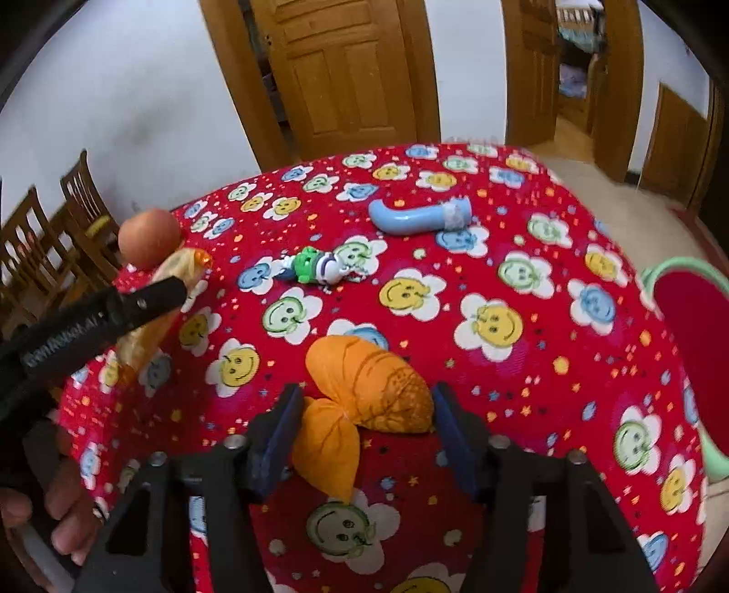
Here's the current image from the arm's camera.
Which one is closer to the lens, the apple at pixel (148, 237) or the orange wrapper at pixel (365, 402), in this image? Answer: orange wrapper
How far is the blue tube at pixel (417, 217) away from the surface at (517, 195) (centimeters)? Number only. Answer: 11.0
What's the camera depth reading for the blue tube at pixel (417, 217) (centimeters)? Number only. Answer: 17.5
